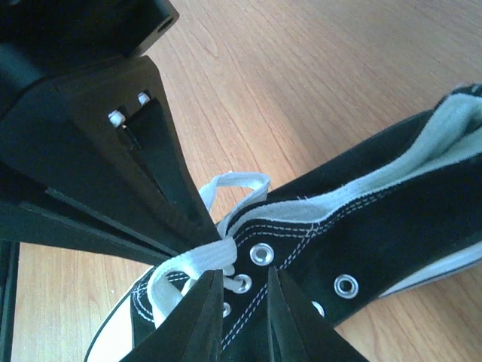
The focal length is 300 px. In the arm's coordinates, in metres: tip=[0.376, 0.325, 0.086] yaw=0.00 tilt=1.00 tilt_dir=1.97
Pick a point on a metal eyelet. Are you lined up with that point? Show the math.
Metal eyelet: at (261, 253)
Where the gripper would land if it went straight down: (318, 297)
Error right in the picture ~ -0.004 m
Error up in the picture ~ 0.015 m
Picture right, in the arm's axes = (cos(yaw), sin(yaw)) = (cos(0.00), sin(0.00)) = (1.000, 0.000)
Picture up, in the arm's axes = (-sin(yaw), cos(yaw)) = (0.000, 1.000)
Move = error right * picture right + error up * picture up = -0.004 * (1.000, 0.000) + 0.015 * (0.000, 1.000) = (-0.004, 0.015) m
Target = tip + move = (0.376, 0.325) + (-0.004, 0.015) = (0.372, 0.340) m
Distance to move = sqrt((-0.004)**2 + 0.015**2) = 0.016 m
Lined up (within 0.02 m)? 0.016 < 0.02, so yes
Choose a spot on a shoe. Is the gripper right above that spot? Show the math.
Shoe: at (382, 222)
Where the gripper would land if it went straight down: (318, 297)
Error right in the picture ~ 0.041 m
Error up in the picture ~ 0.024 m
Picture right, in the arm's axes = (cos(yaw), sin(yaw)) = (cos(0.00), sin(0.00)) = (1.000, 0.000)
Picture up, in the arm's axes = (-sin(yaw), cos(yaw)) = (0.000, 1.000)
Move = error right * picture right + error up * picture up = 0.041 * (1.000, 0.000) + 0.024 * (0.000, 1.000) = (0.041, 0.024) m
Target = tip + move = (0.376, 0.325) + (0.041, 0.024) = (0.417, 0.349) m
Distance to move = sqrt(0.041**2 + 0.024**2) = 0.048 m
Lined up (within 0.02 m)? 0.048 >= 0.02, so no
